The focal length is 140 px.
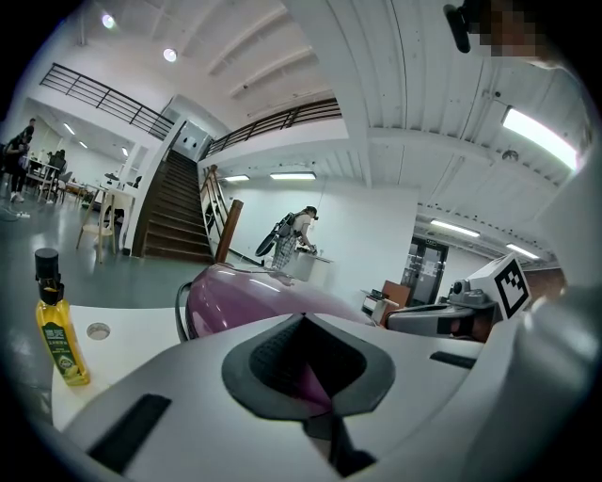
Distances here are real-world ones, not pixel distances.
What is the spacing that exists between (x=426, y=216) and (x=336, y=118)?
2.878 meters

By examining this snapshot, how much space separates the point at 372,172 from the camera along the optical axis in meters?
2.362

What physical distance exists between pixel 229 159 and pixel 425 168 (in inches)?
160.07

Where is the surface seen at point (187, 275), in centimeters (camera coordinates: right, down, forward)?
(-147.7, 41.8, 156.0)

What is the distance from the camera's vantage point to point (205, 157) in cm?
438.4

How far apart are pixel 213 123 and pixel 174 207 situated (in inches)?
204.94

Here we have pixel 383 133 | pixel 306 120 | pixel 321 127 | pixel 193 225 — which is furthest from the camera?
pixel 193 225

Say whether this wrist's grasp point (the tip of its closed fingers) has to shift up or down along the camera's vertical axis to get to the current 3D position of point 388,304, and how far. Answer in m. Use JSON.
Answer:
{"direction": "down", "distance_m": 0.928}

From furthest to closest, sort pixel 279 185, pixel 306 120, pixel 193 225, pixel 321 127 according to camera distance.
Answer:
pixel 279 185 > pixel 193 225 > pixel 306 120 > pixel 321 127

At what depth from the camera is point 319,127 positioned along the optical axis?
182.2cm

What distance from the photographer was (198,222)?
271.8 centimetres

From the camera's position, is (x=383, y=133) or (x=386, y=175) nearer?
(x=383, y=133)

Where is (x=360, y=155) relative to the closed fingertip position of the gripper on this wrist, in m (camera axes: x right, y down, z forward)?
(0.874, -1.338, 1.687)

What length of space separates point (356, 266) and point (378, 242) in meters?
0.599

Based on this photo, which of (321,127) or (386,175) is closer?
(321,127)

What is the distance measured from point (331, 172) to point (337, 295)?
2.557 m

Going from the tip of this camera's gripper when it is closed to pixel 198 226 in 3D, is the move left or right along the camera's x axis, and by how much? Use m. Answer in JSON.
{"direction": "left", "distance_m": 2.171}

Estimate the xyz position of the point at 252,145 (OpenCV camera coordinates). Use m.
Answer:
(-1.016, -2.090, 2.595)

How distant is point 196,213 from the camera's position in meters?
2.813

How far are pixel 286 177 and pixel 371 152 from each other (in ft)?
5.875

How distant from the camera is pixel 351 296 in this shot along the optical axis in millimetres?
2458

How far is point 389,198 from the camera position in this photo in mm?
2393

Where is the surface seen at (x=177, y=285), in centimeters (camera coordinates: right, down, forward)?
(-133.1, 45.7, 122.4)

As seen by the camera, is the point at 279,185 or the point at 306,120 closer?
the point at 306,120

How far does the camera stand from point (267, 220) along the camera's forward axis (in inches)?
146.34

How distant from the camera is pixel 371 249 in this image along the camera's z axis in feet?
7.992

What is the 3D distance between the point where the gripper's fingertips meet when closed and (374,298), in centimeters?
221.8
